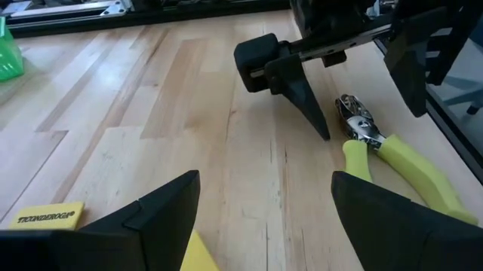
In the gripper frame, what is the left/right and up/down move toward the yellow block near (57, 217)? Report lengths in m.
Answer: 0.145 meters left; 0.058 meters down
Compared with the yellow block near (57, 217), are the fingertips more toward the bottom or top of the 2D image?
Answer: top
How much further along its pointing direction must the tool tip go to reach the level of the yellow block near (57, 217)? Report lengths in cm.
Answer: roughly 4.8 centimeters
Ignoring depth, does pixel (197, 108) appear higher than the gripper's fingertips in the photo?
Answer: yes
